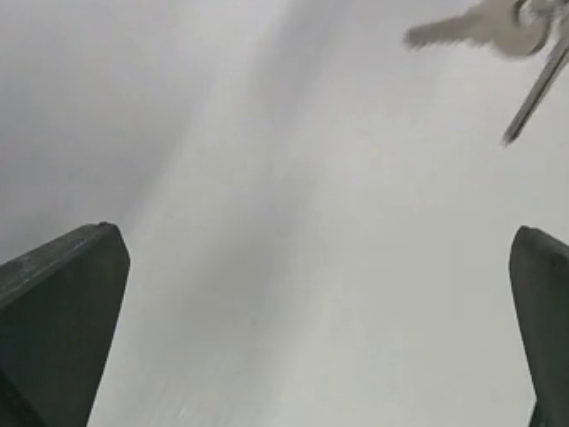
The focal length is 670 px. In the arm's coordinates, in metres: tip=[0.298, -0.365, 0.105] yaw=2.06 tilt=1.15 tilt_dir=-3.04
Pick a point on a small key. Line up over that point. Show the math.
Small key: pixel (510, 22)
Spot straight below the gripper: (142, 236)
Gap right in the image ≈ 0.033 m
Gap up in the image ≈ 0.050 m
Image right, in the arm's axes = (cos(yaw), sin(yaw)) = (cos(2.06), sin(2.06)) = (-0.470, 0.883)
Image up, in the arm's axes = (-sin(yaw), cos(yaw)) = (-0.883, -0.470)
Move = gap right · image right + gap up · image up = 0.033 · (-0.470, 0.883) + 0.050 · (-0.883, -0.470) = (-0.060, 0.006) m
Target = tip + move = (0.298, -0.365) + (-0.060, 0.006) = (0.238, -0.359) m
Distance to move = √((-0.060)² + 0.006²) = 0.060 m
Lined up already (within 0.02 m)? 0.060 ≥ 0.02, so no
